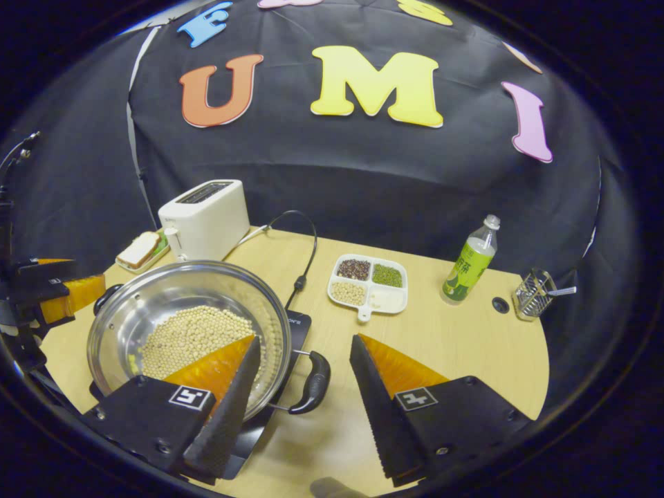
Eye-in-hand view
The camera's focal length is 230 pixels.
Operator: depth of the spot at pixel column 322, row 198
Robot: 0.646 meters
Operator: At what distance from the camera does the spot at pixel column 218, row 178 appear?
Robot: 0.643 meters
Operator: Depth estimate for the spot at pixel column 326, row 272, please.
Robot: 0.488 meters
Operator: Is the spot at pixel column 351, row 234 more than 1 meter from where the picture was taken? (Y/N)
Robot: N
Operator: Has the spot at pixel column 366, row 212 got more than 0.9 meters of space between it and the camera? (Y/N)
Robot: N
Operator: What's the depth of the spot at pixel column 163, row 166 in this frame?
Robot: 0.619 meters
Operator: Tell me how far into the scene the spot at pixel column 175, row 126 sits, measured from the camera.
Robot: 0.530 meters
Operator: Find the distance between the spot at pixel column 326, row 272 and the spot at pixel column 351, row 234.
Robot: 0.249 meters
